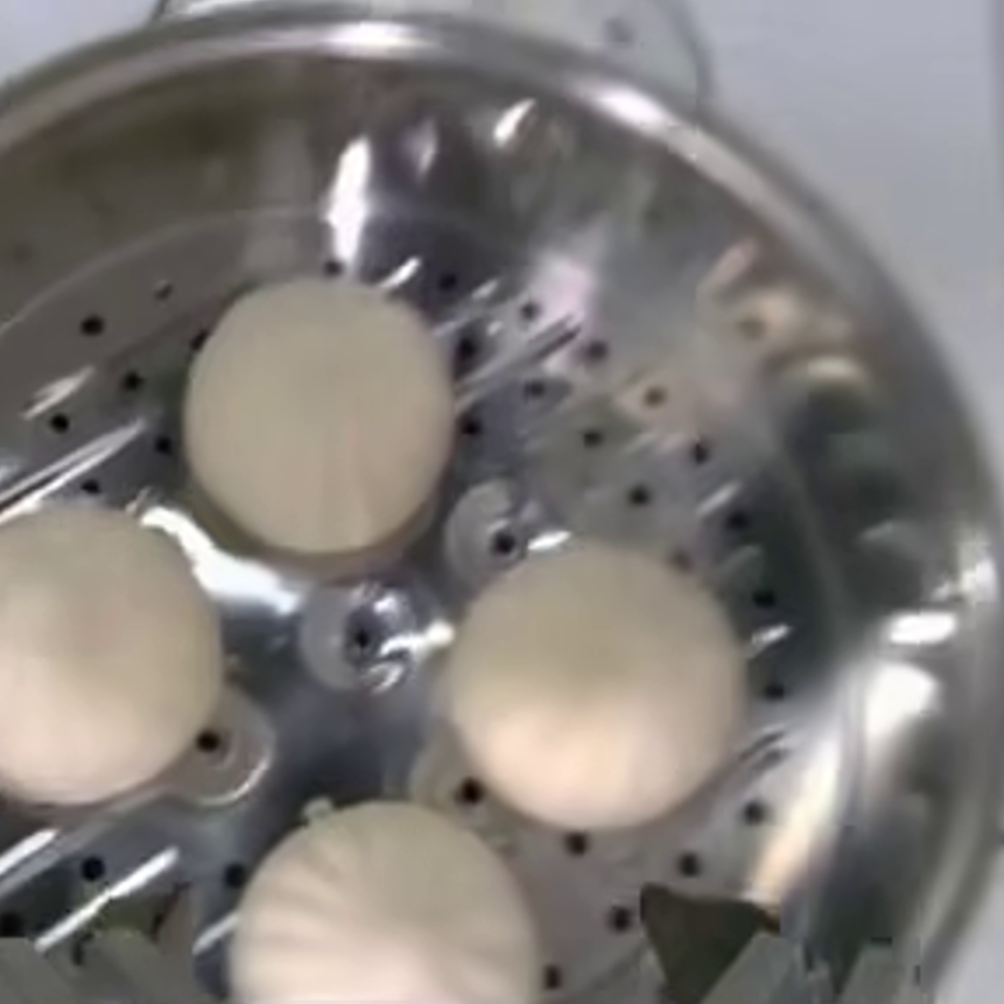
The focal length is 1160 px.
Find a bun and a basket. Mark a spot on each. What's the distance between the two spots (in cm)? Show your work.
Bun: at (386, 925), depth: about 26.6 cm
Basket: at (851, 512), depth: about 30.0 cm
Difference in the image plane: about 15.6 cm
Depth difference = 30.0 - 26.6 = 3.4 cm
Total distance = sqrt(difference in the image plane^2 + depth difference^2) = sqrt(15.6^2 + 3.4^2) = 16.0 cm
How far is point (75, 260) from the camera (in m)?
0.343
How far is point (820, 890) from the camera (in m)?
0.291
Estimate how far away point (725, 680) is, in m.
0.290
